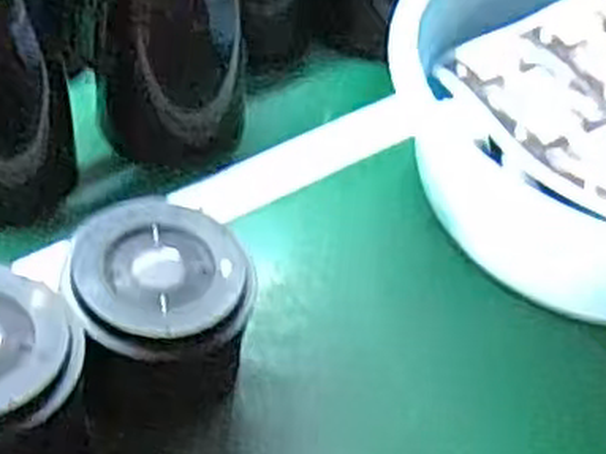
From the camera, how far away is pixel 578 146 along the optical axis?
746 millimetres

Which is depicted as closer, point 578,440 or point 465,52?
point 578,440

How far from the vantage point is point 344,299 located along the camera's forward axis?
2.404ft

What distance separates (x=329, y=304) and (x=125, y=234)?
18.8 cm

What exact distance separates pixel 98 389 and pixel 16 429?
0.318ft

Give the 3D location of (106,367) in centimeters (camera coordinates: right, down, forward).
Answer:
(-12.7, 9.1, 60.5)

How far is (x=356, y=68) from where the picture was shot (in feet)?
2.870

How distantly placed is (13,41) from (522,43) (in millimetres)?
416

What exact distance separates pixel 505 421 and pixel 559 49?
317mm

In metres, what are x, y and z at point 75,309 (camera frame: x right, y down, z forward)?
(-0.135, 0.049, 0.554)

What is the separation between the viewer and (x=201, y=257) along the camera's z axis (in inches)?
24.13

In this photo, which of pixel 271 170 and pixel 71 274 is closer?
pixel 71 274

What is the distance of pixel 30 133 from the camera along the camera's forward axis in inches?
27.98

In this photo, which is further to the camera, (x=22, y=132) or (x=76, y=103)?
(x=76, y=103)

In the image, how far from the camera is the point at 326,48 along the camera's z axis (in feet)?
2.931

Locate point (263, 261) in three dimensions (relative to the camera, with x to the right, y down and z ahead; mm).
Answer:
(-31, 27, 733)

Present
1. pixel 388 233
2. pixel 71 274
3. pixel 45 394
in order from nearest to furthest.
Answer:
pixel 45 394
pixel 71 274
pixel 388 233

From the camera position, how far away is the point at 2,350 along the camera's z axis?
1.725 ft

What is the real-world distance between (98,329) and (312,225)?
0.250m

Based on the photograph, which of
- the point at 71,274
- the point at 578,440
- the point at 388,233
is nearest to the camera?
the point at 71,274

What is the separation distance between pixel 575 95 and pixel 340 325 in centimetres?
26.2

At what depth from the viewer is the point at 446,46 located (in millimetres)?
819

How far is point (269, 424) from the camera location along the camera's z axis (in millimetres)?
650
